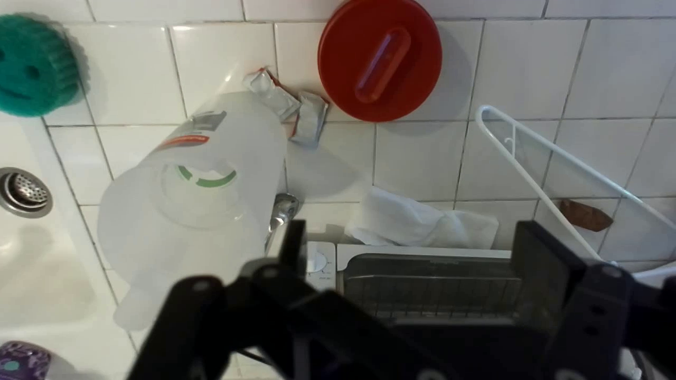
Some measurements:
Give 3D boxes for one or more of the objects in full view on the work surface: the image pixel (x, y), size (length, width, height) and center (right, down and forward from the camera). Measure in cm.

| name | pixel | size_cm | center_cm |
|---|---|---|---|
| white paper towel | [382, 218] | [19.6, 7.2, 2.0] | [11.5, 5.0, 52.5] |

